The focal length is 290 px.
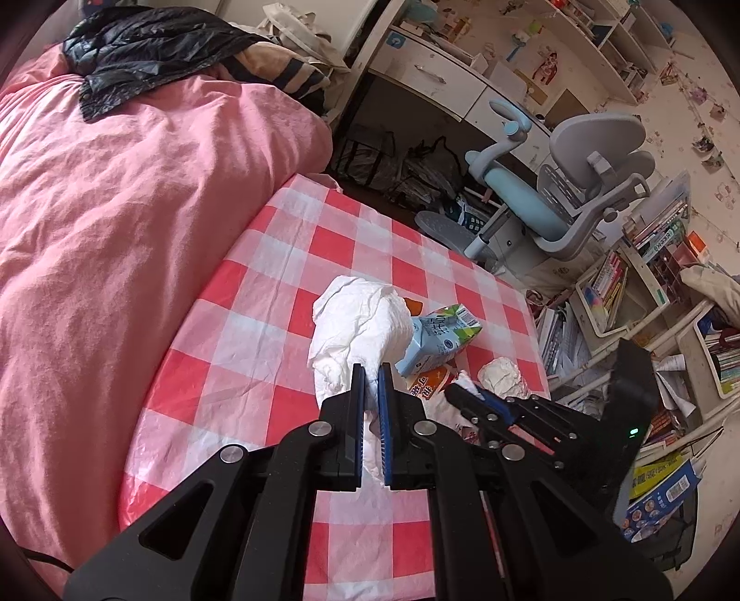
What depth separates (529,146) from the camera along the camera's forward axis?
3.005 feet

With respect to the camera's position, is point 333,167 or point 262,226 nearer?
point 262,226

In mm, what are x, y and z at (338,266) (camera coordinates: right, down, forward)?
(-35, -41, 335)

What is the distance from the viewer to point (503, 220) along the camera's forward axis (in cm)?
89.0

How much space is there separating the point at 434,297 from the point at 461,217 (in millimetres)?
1166

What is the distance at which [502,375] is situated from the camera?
12.57 inches

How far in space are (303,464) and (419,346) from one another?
0.607ft

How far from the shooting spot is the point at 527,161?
3.180ft

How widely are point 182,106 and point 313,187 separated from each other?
0.273 metres

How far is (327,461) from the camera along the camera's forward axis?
2.76 inches

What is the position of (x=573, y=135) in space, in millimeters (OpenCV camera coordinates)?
(518, -416, 484)

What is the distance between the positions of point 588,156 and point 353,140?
1032mm

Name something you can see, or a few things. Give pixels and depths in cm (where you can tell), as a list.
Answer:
- pink quilt (116, 208)
- black jacket (144, 51)
- grey-blue desk chair (569, 194): 61.8 cm
- white desk (440, 74): 76.7 cm
- large white crumpled bag (356, 319): 13.4 cm
- red-checked tablecloth (259, 296): 26.0 cm

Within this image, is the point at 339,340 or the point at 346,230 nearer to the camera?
the point at 339,340

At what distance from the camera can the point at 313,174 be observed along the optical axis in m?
0.489

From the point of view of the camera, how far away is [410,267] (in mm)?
400

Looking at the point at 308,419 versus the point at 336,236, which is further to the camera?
the point at 336,236

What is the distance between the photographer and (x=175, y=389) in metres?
0.172
